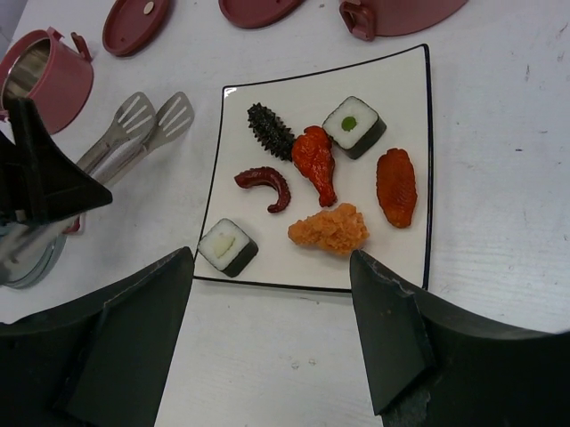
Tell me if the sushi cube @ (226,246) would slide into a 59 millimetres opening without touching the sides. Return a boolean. True
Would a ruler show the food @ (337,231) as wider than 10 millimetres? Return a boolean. True
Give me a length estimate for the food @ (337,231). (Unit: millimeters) It measures roughly 56 millimetres.
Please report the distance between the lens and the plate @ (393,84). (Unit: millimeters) It's about 328 millimetres away.
